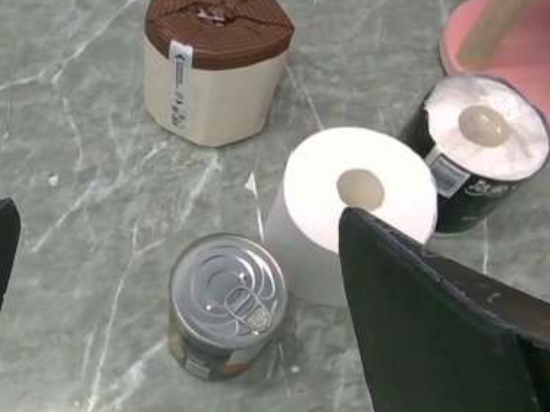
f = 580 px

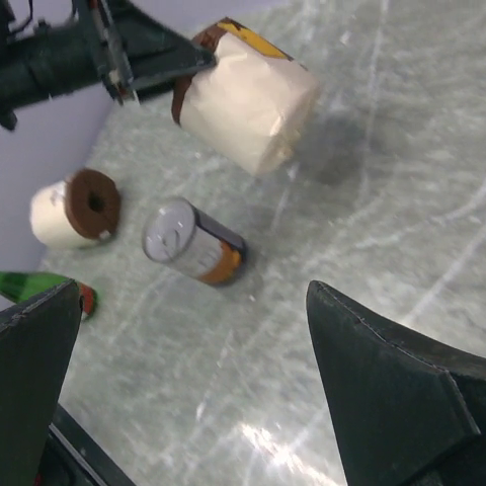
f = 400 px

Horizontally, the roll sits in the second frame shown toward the left.
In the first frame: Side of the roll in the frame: right.
